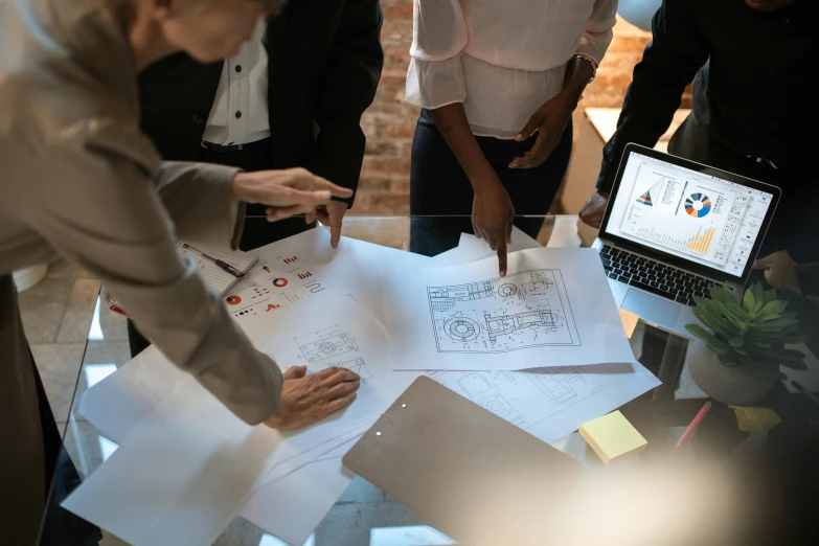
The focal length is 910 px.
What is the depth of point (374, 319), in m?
1.543
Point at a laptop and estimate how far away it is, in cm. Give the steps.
Position in the image: (680, 233)
Edge pixels: (613, 292), (743, 177)
Apparent span = √((743 - 613)² + (292 - 177)²) = 174 px
Real span ≈ 32.1 cm
Depth = focal length · real span / apparent span = 910 · 32.1 / 174 = 167.9 cm
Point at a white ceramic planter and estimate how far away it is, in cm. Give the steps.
Position in the image: (732, 380)
Edge pixels: (688, 369), (772, 387)
Apparent span = √((772 - 688)² + (387 - 369)²) = 86 px
Real span ≈ 13.8 cm
Depth = focal length · real span / apparent span = 910 · 13.8 / 86 = 146.0 cm
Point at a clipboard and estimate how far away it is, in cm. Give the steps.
Position in the image: (463, 467)
Edge pixels: (369, 429), (560, 504)
Apparent span = √((560 - 369)² + (504 - 429)²) = 205 px
Real span ≈ 30.0 cm
Depth = focal length · real span / apparent span = 910 · 30.0 / 205 = 133.2 cm
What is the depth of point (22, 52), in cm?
93.7
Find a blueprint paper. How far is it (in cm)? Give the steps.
Position in the image: (505, 314)
Edge pixels: (388, 318), (616, 310)
Apparent span = √((616 - 388)² + (318 - 310)²) = 228 px
Real span ≈ 39.4 cm
Depth = focal length · real span / apparent span = 910 · 39.4 / 228 = 157.3 cm
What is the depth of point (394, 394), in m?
1.423
